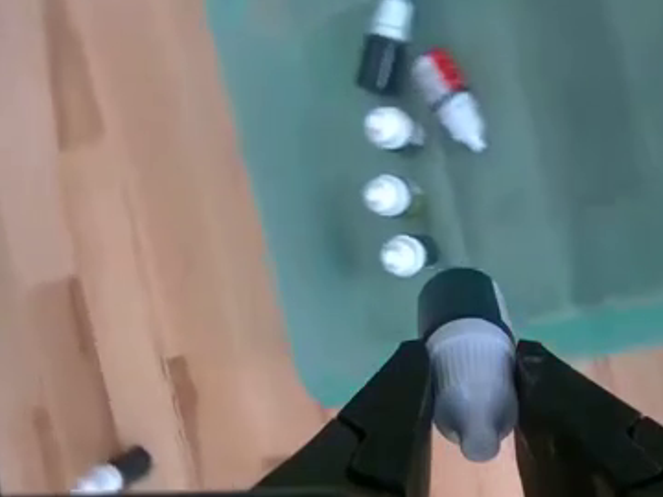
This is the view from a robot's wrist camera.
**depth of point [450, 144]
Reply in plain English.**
Point [450, 144] is at a depth of 28 centimetres.

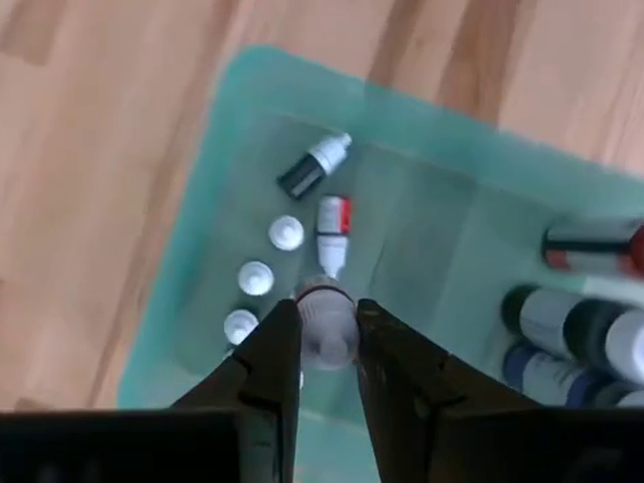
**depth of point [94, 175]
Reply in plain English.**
Point [94, 175] is at a depth of 25 centimetres.

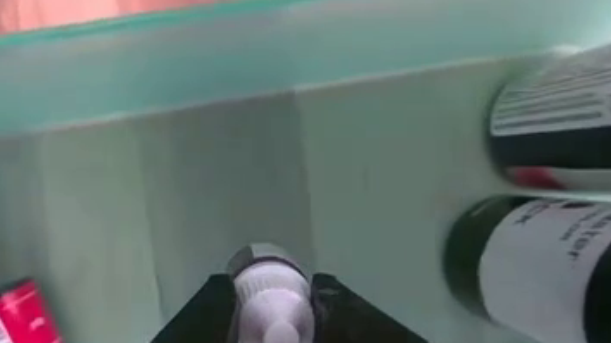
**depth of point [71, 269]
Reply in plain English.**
Point [71, 269] is at a depth of 14 centimetres.

